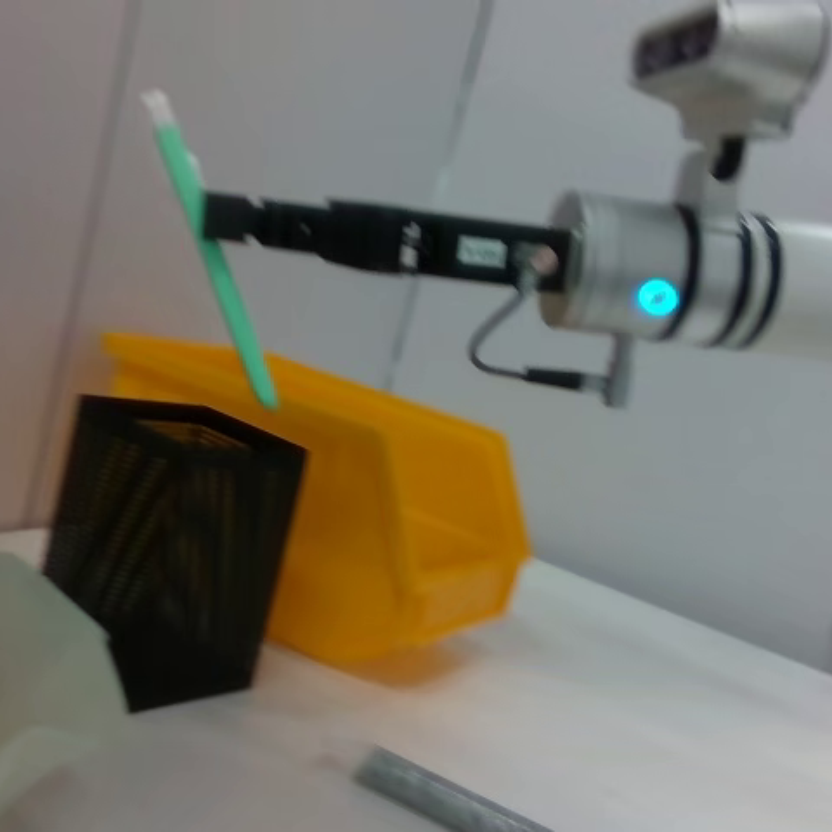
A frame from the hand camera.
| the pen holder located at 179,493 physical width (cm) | 9.4 |
